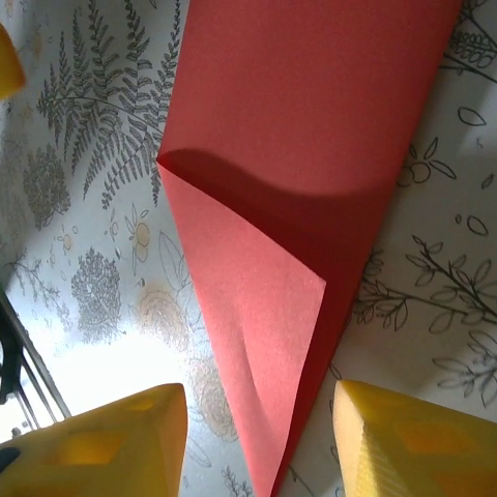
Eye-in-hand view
the pale floral-printed table cover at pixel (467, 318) side relative to gripper (left/right):
Right.
the red paper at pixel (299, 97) alignment move from the tool axis:
1 centimeter right; 6 centimeters up.
fingertips to the red paper along approach axis:
5 centimeters.
distance from camera to the pale floral-printed table cover:
9 centimeters.
up-down alignment to the pale floral-printed table cover, tool frame:
2 centimeters up.
